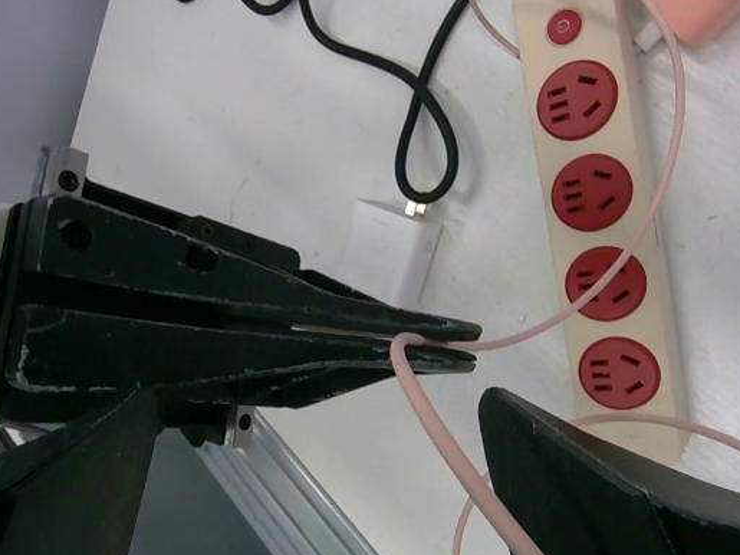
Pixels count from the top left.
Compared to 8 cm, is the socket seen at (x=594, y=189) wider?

No

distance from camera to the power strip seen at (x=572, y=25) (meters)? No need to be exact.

Roughly 0.26 m

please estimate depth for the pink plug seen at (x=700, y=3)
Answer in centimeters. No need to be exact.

Roughly 24 cm

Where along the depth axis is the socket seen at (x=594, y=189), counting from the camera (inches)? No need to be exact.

Roughly 11 in

